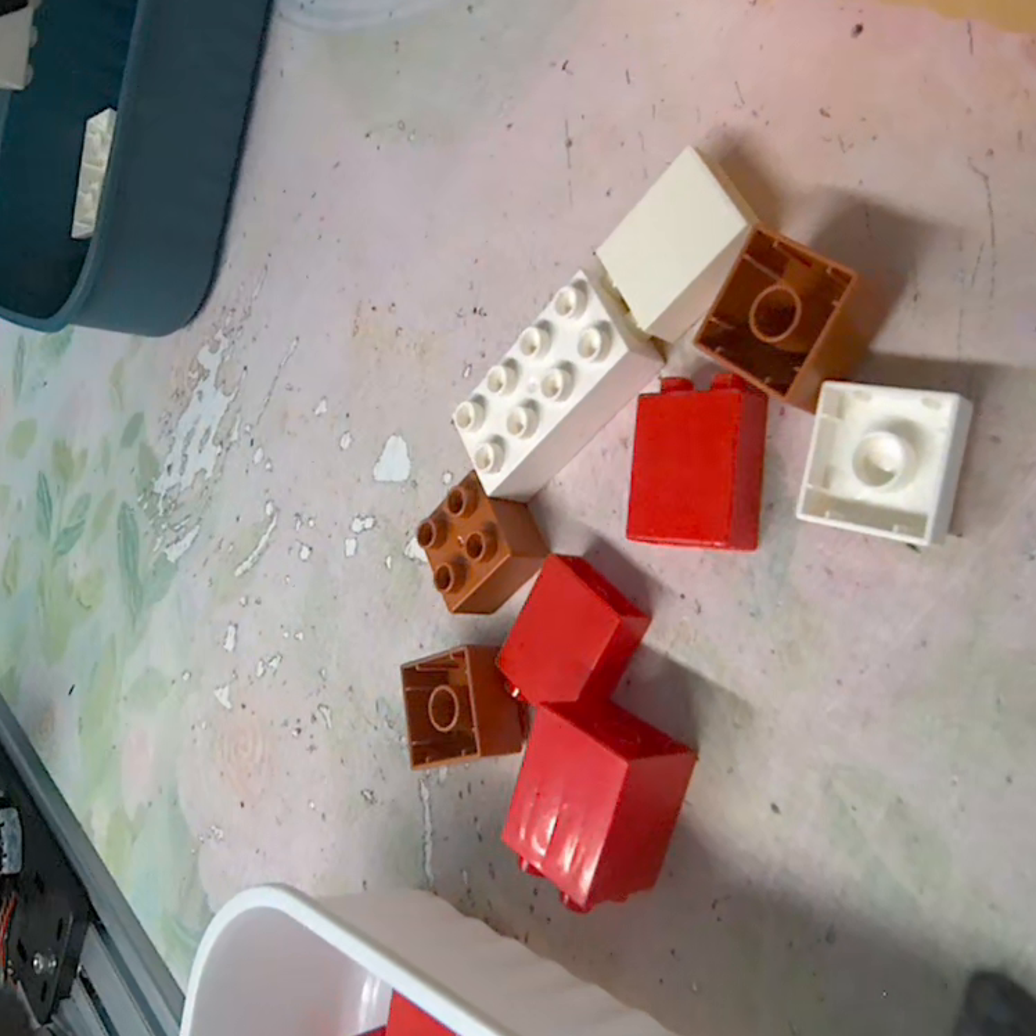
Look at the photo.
Input: left or right: which way should the red lego at pixel (698, 453) move to be centred horizontally in the shot?
Output: Left
Input: Would the robot find the cream oblong plastic brick at pixel (579, 362) narrow enough for its fingers, which open to 2 cm? Reply YES or NO.
Output: NO
Input: Does the red lego at pixel (698, 453) measure narrower than 1 cm? Reply YES or NO.
Output: NO
